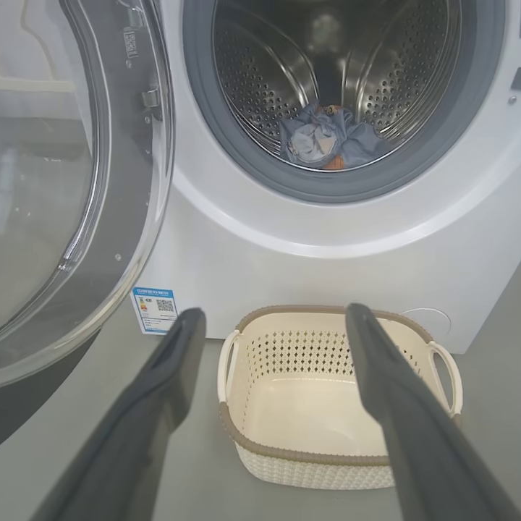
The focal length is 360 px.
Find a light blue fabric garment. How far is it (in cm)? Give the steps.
Location: (319, 134)
Edge pixels: (280, 136), (378, 136)
Apparent size = 378 - 280 = 98 px
Actual size ~ 15.4 cm
Distance from the camera = focal length * actual size / apparent size = 360 * 15.4 / 98 = 56.6 cm
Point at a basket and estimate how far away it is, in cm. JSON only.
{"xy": [303, 429], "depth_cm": 52.4}
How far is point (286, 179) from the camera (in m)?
0.45
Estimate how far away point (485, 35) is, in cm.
33.8
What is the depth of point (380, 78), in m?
0.66
